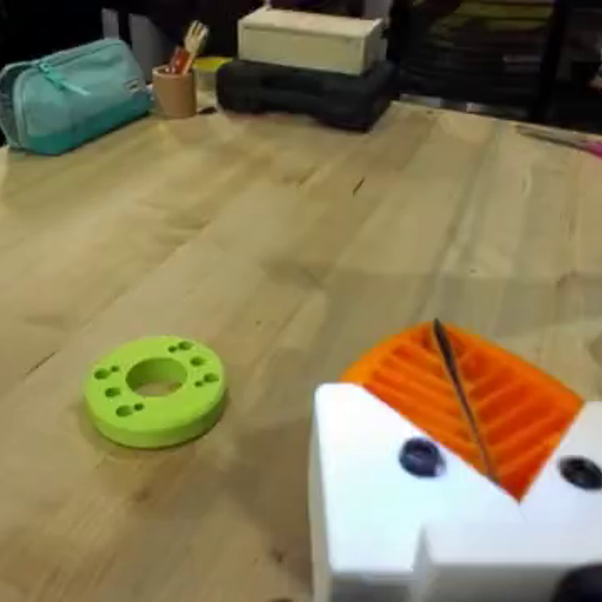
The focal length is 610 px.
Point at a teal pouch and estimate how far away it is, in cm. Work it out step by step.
Pixel: (71, 94)
Opposite edges: (58, 53), (83, 143)
Apparent span = √((83 - 58)² + (143 - 53)²) = 93 px
Actual span ≈ 11.4 cm
Distance = focal length · actual span / apparent span = 610 · 11.4 / 93 = 74.8 cm
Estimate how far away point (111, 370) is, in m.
0.396
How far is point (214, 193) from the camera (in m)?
0.670
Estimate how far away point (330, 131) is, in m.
0.851
